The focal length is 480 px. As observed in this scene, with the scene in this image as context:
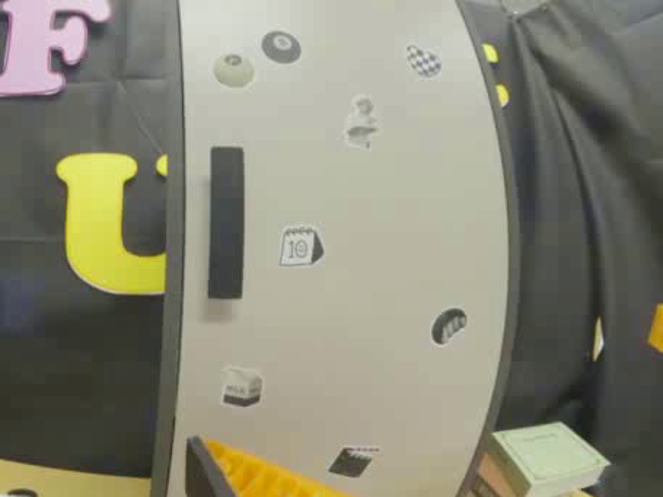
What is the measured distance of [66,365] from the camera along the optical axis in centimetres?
72.8

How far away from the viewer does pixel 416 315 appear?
463mm

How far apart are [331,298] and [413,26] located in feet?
1.121

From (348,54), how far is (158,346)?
63.2cm

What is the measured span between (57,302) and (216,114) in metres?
0.567

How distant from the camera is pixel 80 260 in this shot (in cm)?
74.8

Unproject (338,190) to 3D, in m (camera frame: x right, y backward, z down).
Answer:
(0.008, -0.439, -0.060)

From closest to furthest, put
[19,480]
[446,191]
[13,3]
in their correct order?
1. [446,191]
2. [19,480]
3. [13,3]

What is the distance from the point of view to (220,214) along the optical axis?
37.6 centimetres

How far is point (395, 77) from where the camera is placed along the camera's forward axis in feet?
1.541

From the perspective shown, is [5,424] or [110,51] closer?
[5,424]

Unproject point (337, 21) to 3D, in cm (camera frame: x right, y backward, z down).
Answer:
(3.2, -45.7, -26.7)

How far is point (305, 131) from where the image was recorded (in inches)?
17.03

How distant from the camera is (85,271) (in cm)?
74.8

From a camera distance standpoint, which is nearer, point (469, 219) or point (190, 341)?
point (190, 341)

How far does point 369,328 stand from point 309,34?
1.086 feet

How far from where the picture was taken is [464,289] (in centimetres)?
47.7
